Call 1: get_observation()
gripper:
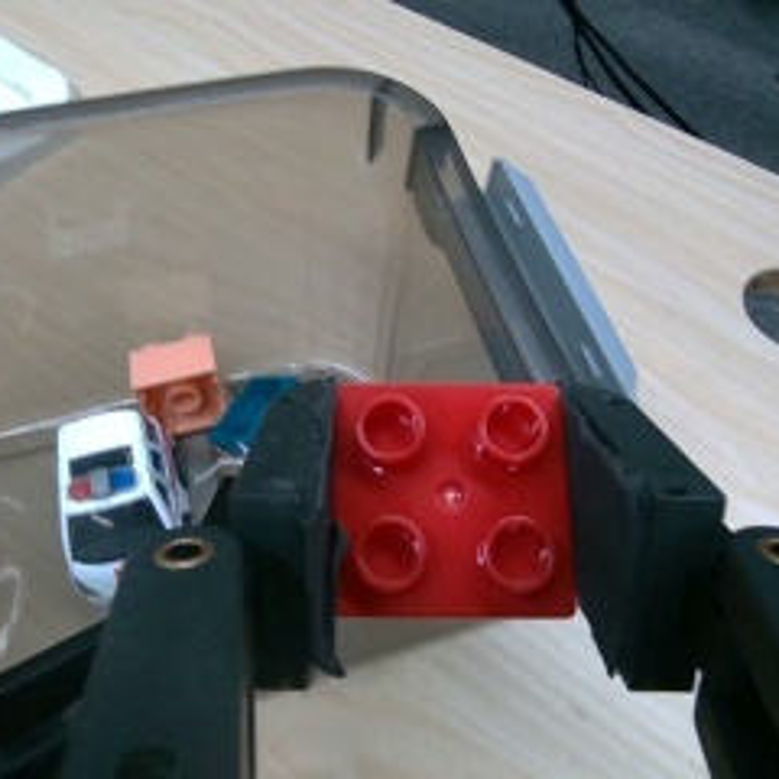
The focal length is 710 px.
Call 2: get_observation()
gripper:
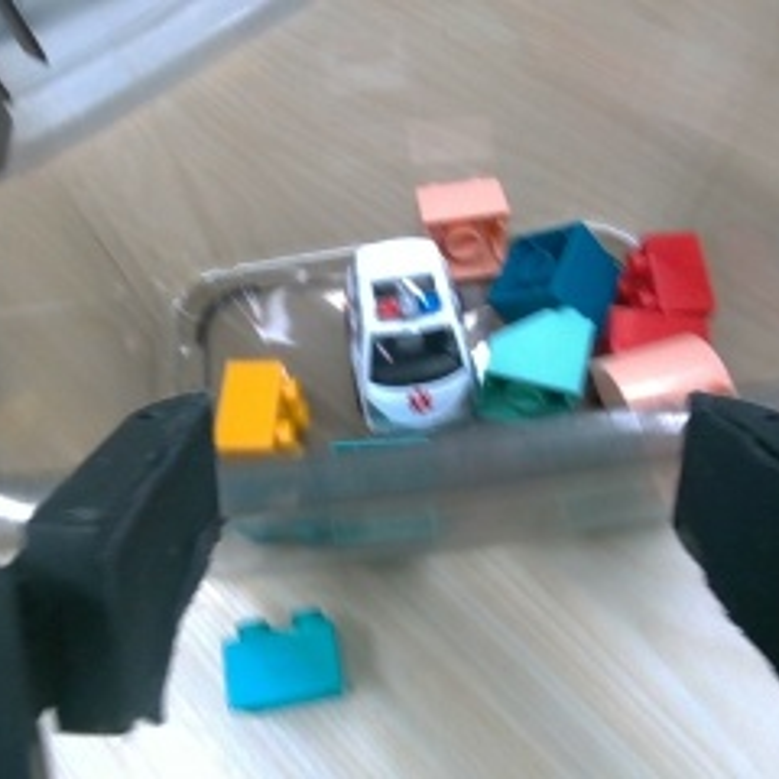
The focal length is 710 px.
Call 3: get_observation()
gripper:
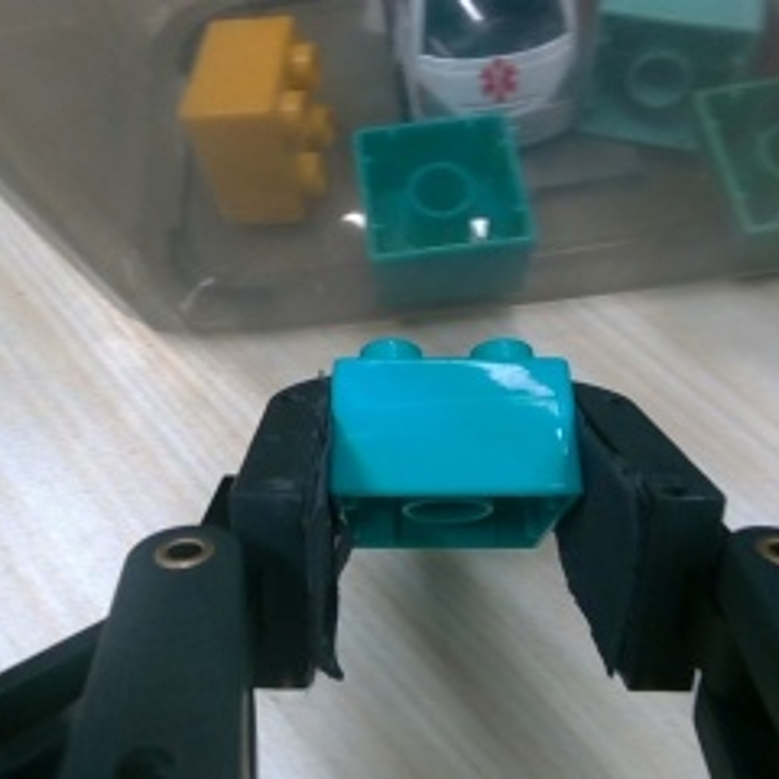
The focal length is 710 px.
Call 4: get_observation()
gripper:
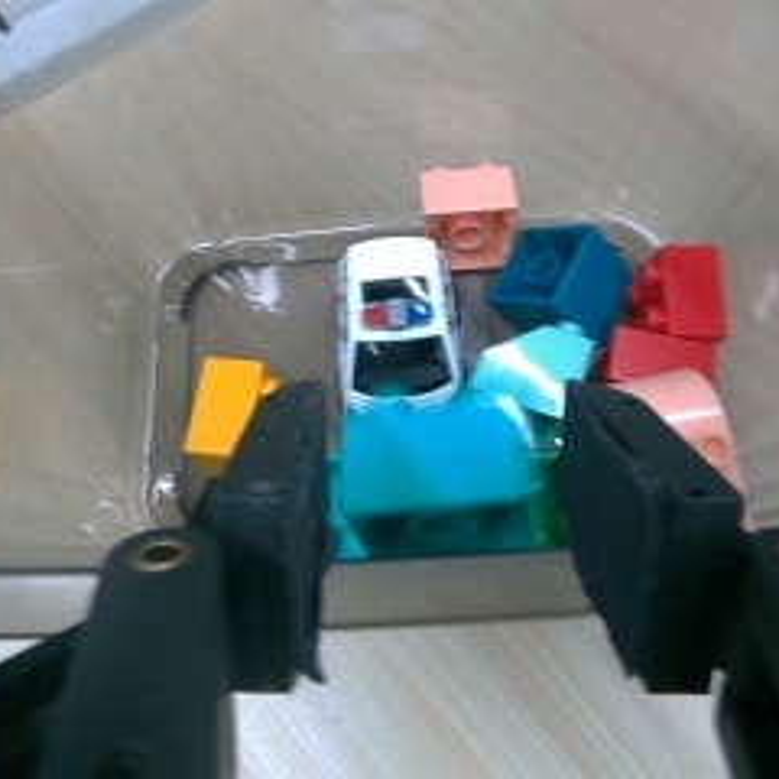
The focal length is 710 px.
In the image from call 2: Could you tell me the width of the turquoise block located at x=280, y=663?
2.0 centimetres

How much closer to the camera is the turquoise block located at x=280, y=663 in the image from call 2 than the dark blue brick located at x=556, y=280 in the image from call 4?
3.7 centimetres

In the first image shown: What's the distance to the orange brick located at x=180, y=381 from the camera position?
26.8 centimetres

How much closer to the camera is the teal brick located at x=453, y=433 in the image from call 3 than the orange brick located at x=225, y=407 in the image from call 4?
13.2 centimetres

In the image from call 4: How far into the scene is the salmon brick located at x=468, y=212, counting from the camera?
23.7 centimetres

